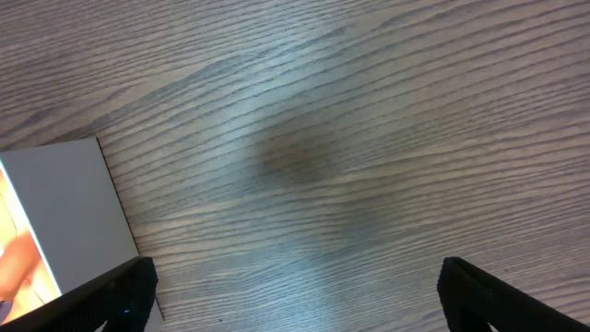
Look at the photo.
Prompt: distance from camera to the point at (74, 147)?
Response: ~23.4 cm

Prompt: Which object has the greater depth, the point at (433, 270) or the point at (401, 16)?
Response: the point at (433, 270)

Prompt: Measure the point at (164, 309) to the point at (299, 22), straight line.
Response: ~29.7 cm

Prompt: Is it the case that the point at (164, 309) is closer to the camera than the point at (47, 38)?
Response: nope

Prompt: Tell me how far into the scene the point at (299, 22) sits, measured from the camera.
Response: ~24.6 cm

